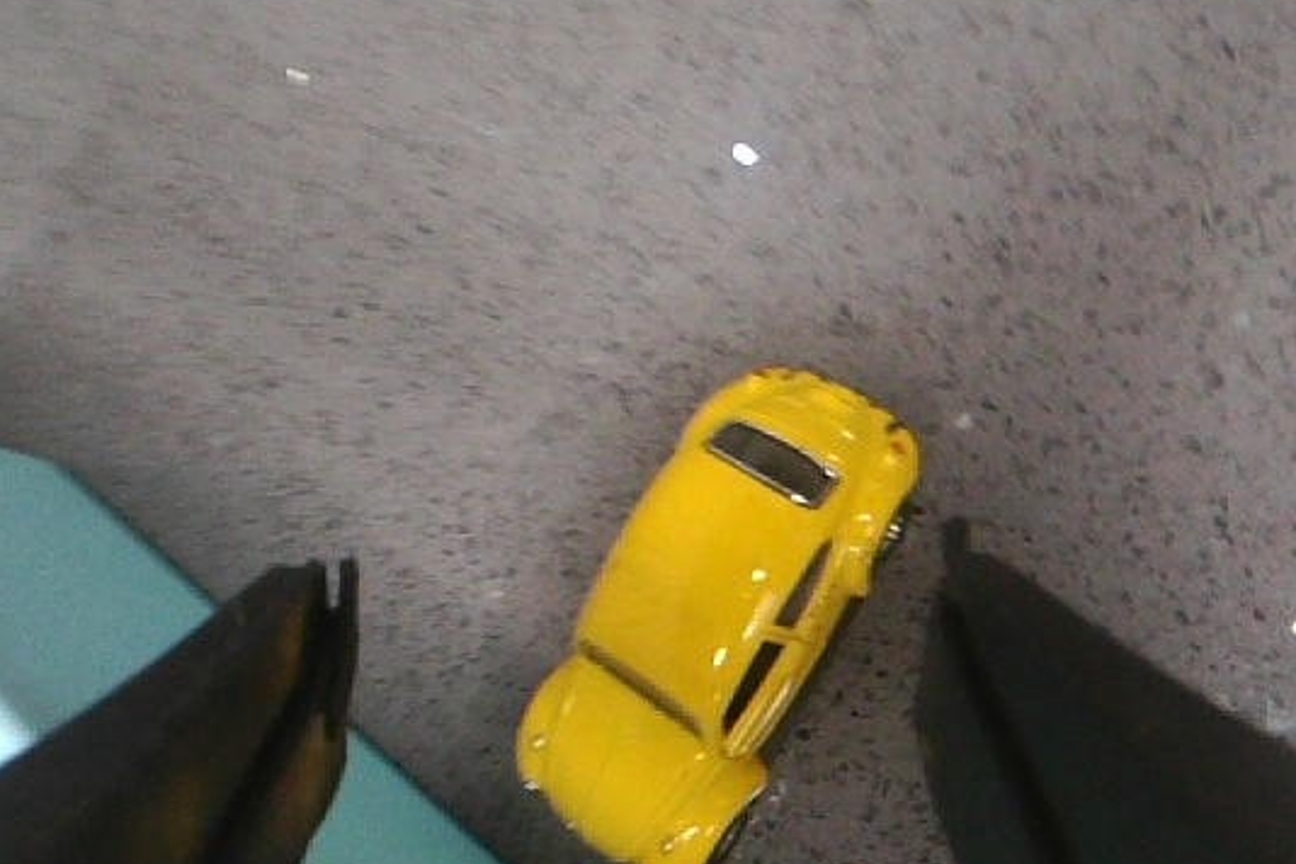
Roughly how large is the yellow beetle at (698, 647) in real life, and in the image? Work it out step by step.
Physical size ≈ 10.0 cm
Opposite edges: (591, 843), (842, 386)
Apparent size = √((842 - 591)² + (843 - 386)²) = 521 px
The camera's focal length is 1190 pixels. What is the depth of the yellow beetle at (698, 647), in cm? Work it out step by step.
Distance = focal length × physical size / apparent size = 1190 × 10.0 / 521 = 22.8 cm
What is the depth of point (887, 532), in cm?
23.6
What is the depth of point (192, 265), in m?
0.341
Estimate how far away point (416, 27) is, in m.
0.328
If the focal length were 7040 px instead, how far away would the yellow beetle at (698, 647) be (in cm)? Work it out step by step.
Distance = focal length × physical size / apparent size = 7040 × 10.0 / 521 = 135.1 cm
